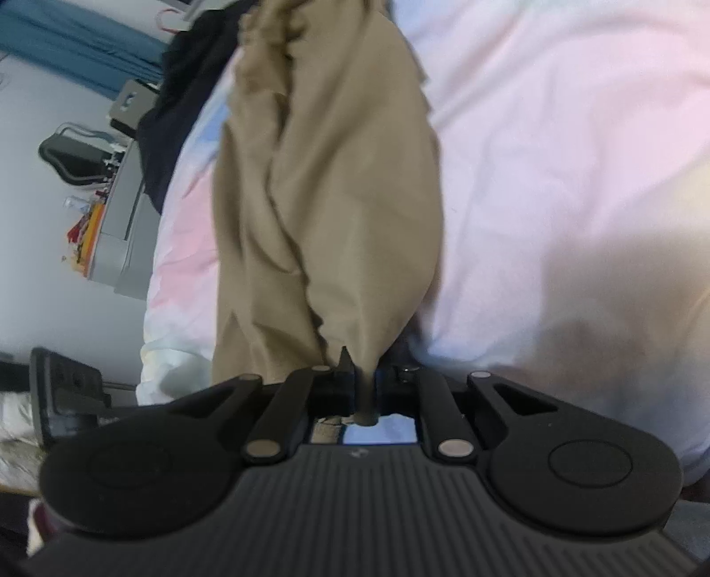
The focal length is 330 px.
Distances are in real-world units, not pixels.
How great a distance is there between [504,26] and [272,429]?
9.78 inches

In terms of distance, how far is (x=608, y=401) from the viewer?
0.318 ft

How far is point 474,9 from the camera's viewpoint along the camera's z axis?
0.17 meters

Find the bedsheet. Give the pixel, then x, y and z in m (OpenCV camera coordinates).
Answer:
(555, 154), at (0.091, -0.058, 0.128)

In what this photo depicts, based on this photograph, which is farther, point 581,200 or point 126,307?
point 126,307

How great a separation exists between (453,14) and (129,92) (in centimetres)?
159.1

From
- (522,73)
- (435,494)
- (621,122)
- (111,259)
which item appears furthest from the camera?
(111,259)

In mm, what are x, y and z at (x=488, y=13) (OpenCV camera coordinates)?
(91, -189, 165)

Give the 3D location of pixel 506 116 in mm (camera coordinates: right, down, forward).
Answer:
(78, -87, 149)

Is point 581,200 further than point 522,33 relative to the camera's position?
No

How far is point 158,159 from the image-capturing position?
0.58 m

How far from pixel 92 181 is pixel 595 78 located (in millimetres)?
1996

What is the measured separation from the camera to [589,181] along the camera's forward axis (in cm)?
11.4

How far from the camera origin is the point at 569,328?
11.3 cm

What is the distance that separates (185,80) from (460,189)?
0.65 meters

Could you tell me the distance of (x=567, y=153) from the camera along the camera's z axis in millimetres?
123

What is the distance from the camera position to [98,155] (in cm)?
136.6

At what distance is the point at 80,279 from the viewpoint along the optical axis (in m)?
1.21
